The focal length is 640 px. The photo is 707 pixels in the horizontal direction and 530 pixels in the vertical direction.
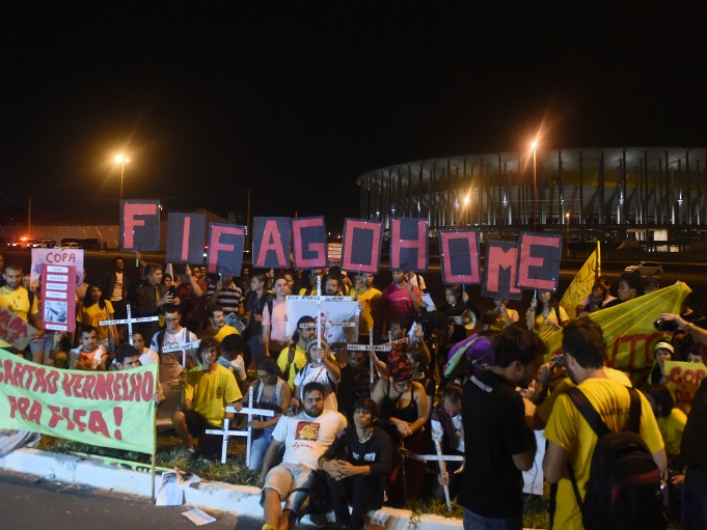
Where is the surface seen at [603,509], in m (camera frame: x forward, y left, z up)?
(2.99, -1.18, -1.16)

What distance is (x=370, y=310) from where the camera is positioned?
904cm

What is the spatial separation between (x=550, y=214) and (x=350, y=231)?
157ft

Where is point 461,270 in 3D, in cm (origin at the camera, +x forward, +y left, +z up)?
(827, -140, -7)

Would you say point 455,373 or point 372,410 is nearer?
point 372,410

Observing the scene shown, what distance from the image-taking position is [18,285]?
875 cm

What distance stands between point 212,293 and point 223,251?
62.6 inches

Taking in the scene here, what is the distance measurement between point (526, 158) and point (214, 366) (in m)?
47.3

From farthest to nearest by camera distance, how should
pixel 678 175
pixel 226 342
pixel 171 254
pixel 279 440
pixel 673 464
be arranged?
1. pixel 678 175
2. pixel 171 254
3. pixel 226 342
4. pixel 279 440
5. pixel 673 464

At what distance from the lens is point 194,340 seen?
7.46m

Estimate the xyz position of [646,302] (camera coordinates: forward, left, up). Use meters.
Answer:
(6.14, -2.84, -0.36)

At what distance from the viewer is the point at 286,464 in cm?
556

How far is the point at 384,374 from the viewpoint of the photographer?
20.8 ft

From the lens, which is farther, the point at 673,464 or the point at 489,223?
the point at 489,223

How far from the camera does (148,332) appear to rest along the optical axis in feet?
32.2

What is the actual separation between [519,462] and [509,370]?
19.3 inches

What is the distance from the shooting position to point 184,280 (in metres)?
10.3

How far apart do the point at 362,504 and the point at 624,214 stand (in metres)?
51.2

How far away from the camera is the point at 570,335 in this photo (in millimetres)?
3428

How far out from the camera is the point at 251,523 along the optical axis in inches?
218

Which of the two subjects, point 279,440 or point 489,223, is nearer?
point 279,440

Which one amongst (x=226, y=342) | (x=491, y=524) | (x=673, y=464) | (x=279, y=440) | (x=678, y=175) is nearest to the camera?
(x=491, y=524)

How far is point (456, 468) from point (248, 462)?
208 centimetres
